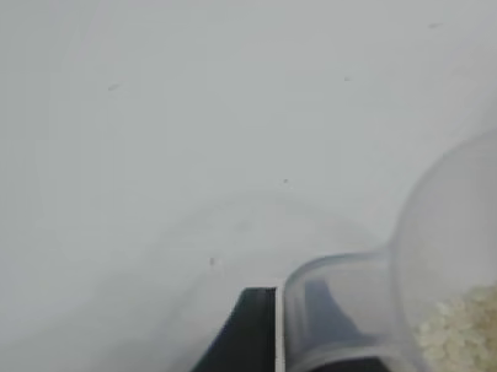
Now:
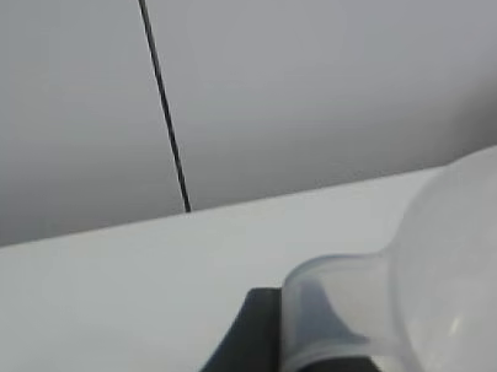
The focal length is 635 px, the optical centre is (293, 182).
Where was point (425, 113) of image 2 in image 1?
out of view
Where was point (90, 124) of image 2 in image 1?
out of view
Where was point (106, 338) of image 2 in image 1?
[65, 61]
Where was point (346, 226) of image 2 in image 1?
out of view
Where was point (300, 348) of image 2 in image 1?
on the gripper
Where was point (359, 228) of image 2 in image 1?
out of view
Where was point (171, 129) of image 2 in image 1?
out of view
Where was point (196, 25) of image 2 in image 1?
out of view
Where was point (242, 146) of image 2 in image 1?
out of view
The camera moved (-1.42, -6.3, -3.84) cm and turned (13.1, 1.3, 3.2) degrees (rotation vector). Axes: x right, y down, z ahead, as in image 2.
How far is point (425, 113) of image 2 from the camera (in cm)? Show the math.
Match in image 1: out of view, so can't triangulate
Depth by eye ≈ 49.0 cm
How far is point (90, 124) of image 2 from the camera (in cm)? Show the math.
Match in image 1: out of view, so can't triangulate
Depth by eye ≈ 43.1 cm
